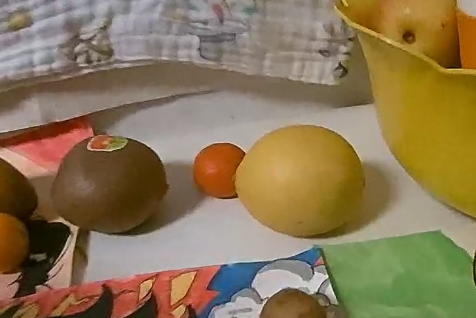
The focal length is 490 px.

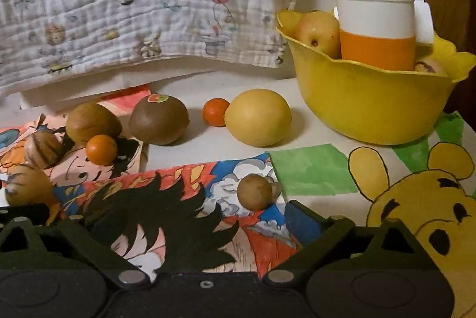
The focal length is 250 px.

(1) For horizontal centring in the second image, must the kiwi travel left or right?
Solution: right
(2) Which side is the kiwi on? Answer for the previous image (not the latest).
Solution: left
